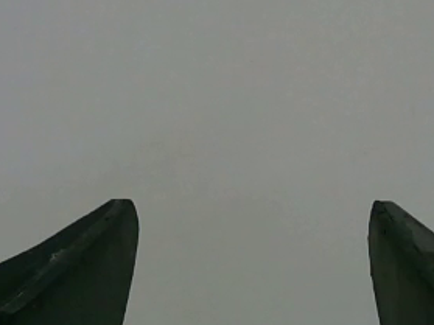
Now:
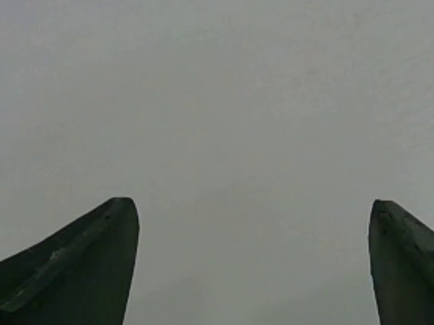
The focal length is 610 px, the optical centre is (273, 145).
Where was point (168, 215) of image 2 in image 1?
[223, 255]
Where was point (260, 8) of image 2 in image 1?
[326, 89]
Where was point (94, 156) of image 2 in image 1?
[166, 196]
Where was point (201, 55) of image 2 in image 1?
[270, 122]
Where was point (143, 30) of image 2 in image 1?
[224, 95]
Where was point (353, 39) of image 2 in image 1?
[403, 126]
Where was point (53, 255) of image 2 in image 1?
on the gripper
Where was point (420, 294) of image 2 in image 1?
on the gripper
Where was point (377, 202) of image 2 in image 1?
on the gripper
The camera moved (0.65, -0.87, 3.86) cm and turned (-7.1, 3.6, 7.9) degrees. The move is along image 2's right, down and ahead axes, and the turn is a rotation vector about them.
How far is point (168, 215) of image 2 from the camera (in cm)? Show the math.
Same point in image 1: (223, 255)
Lens distortion: small
Without the rotation = (223, 255) rotated by (7.1, -3.6, -7.9) degrees = (196, 187)
Shift in x = 196 - 168 = 28 px
Pixels from centre = 196 - 273 = -77 px
Depth = (focal length * move right - pixels from centre * move ahead) / shift = (610 * 0.65 - (-77) * 3.86) / 28 = (396.5 - (-297.22)) / 28 = 693.72 / 28 = 24.8 cm
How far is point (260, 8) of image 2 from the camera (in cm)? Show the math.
Same point in image 1: (326, 89)
Lens distortion: small
Without the rotation = (326, 89) rotated by (7.1, -3.6, -7.9) degrees = (275, 8)
Shift in x = 275 - 260 = 15 px
Pixels from centre = 275 - 273 = 2 px
Depth = (focal length * move right - pixels from centre * move ahead) / shift = (610 * 0.65 - 2 * 3.86) / 15 = (396.5 - 7.72) / 15 = 388.78 / 15 = 25.9 cm
